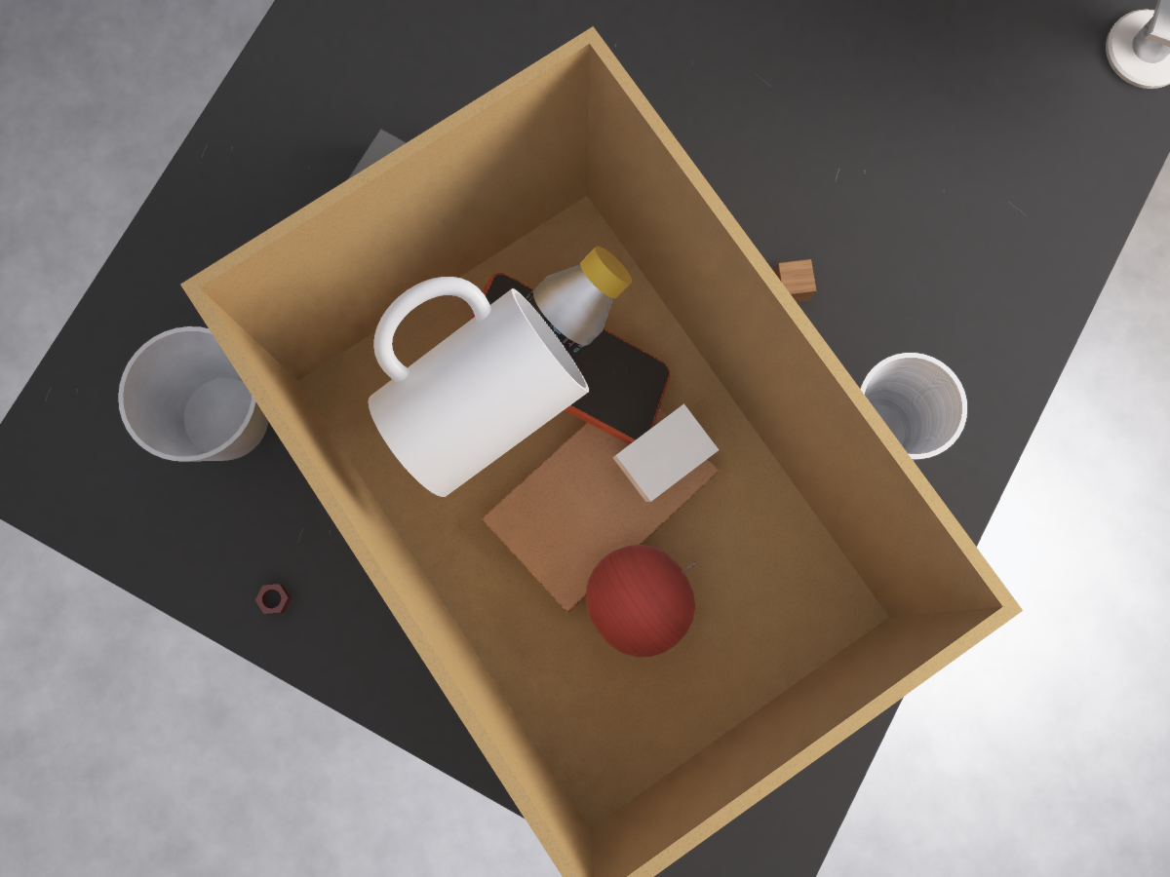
Depth-wise, which is further back, the box at (x=582, y=512) or the mug at (x=470, y=385)?
1) the box
2) the mug
=> 1
Depth-wise, which is further back, the spot at pixel (x=574, y=346) or the spot at pixel (x=814, y=273)?
1) the spot at pixel (x=574, y=346)
2) the spot at pixel (x=814, y=273)
=> 2
Estimate depth: the spot at pixel (x=1041, y=365).
1) 83 cm
2) 148 cm
3) 47 cm
=> 1
